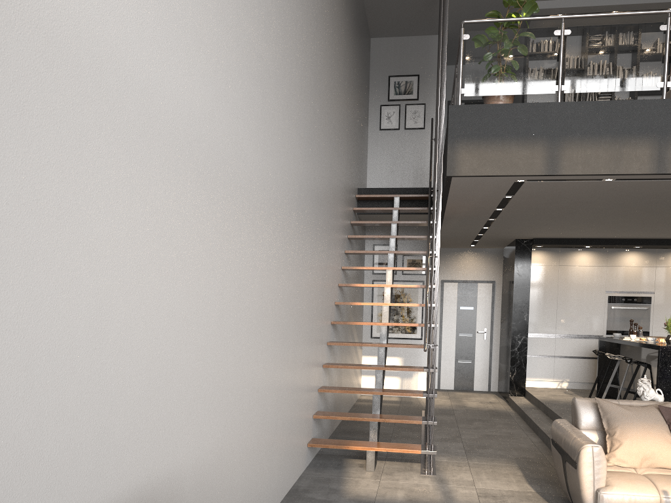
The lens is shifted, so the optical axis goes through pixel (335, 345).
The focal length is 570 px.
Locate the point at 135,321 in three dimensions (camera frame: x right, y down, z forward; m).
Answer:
(-0.72, -0.08, 2.08)

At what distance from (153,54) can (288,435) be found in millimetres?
3021

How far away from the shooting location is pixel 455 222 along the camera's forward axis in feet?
24.8

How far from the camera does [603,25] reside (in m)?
4.79

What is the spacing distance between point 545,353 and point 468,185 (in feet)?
16.4

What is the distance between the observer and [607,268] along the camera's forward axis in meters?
9.26

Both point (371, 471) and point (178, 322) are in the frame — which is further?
point (371, 471)

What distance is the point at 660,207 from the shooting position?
6214 mm

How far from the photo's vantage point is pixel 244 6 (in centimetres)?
315

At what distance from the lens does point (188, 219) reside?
250 cm

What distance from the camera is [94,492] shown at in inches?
72.6

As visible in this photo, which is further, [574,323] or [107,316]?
[574,323]

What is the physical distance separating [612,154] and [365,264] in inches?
208

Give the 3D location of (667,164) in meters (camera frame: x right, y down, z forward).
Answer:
(2.72, -1.48, 4.70)

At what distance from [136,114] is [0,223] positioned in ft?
2.70

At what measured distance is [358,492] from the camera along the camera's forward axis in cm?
461

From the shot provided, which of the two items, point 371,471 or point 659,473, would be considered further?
point 371,471

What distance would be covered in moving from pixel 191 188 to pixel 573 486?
320 cm

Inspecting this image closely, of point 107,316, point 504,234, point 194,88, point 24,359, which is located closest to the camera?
point 24,359

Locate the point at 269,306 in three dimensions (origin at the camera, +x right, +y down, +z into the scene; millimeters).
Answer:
(-443, -256, 3859)

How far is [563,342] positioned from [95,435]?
29.0ft

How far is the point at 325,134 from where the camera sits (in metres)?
5.69

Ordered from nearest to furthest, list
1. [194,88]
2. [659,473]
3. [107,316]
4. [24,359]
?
[24,359] → [107,316] → [194,88] → [659,473]
